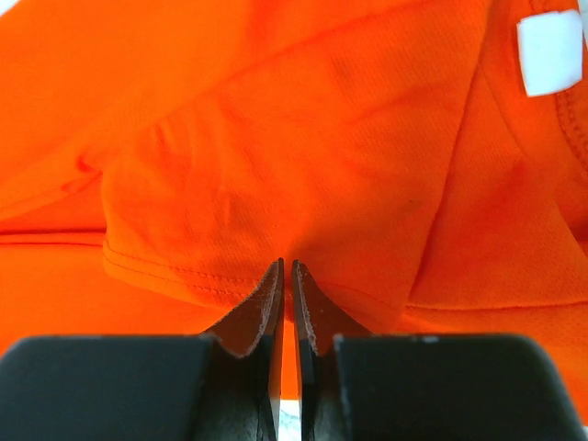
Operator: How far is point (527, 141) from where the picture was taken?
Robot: 13.1 cm
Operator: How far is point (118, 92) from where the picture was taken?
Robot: 18.8 cm
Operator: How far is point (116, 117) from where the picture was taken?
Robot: 17.4 cm
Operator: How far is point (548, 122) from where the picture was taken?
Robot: 12.8 cm
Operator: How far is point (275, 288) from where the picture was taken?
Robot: 11.3 cm
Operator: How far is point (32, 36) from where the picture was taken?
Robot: 19.9 cm
